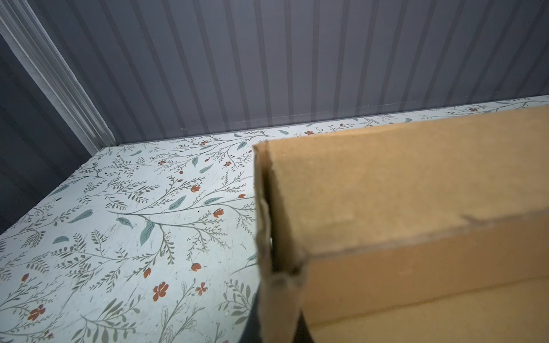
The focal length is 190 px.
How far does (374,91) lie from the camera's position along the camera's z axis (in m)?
0.465

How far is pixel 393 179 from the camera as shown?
5.2cm

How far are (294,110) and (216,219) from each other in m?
0.327

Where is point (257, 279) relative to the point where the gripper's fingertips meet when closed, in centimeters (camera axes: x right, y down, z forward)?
(-1.7, 5.6, 11.0)

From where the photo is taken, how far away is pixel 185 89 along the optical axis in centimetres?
44.8

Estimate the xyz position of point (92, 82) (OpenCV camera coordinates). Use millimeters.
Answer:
(-411, -188, 432)

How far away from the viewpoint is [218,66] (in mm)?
422

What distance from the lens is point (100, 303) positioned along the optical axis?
0.662 ft

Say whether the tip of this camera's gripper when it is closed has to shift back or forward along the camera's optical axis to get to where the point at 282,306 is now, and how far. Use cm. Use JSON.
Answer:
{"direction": "back", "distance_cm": 4.1}

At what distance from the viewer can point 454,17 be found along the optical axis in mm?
385

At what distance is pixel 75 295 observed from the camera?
0.211 meters

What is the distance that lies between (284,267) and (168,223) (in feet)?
0.899

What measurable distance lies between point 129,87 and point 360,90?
54.1cm

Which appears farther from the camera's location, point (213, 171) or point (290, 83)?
point (290, 83)

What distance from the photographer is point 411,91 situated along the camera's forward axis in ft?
1.537

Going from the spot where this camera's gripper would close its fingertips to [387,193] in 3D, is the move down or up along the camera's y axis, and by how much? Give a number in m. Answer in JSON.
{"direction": "up", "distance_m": 0.046}

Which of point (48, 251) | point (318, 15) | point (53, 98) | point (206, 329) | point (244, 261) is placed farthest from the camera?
point (53, 98)

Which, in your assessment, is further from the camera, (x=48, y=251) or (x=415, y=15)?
(x=415, y=15)

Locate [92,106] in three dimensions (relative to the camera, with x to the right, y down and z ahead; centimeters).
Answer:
(-43.6, -14.6, 45.9)

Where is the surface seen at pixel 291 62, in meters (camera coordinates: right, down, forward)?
(0.036, -0.225, 0.423)

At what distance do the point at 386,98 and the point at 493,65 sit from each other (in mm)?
233

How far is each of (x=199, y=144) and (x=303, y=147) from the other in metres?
0.409

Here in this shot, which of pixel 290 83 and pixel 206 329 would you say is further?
pixel 290 83

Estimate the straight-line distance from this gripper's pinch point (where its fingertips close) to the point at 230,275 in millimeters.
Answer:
137

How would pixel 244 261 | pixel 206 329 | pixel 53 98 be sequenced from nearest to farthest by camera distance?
pixel 206 329 → pixel 244 261 → pixel 53 98

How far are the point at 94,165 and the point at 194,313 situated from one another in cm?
40.4

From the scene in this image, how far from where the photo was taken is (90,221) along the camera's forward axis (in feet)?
0.951
